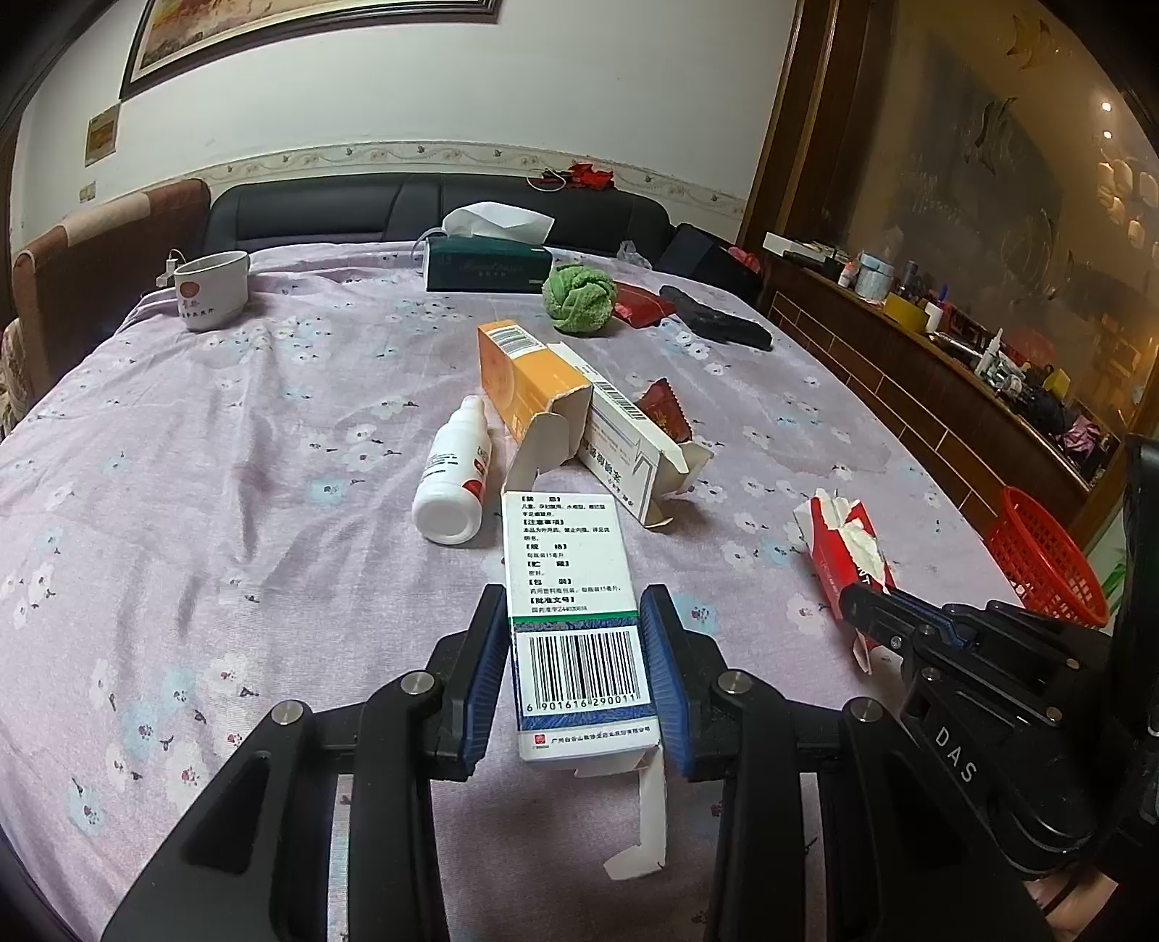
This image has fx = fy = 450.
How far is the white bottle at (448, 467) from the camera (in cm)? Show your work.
Real size ≈ 2.8 cm
Edges: (425, 464), (488, 474)
Size in the image = √((488 - 425)² + (474 - 464)²) = 64 px
Depth = focal length × real size / size in the image = 450 × 2.8 / 64 = 19.7 cm
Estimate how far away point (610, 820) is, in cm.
11.2
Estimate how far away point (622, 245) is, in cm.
136.5
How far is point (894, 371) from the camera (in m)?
0.74
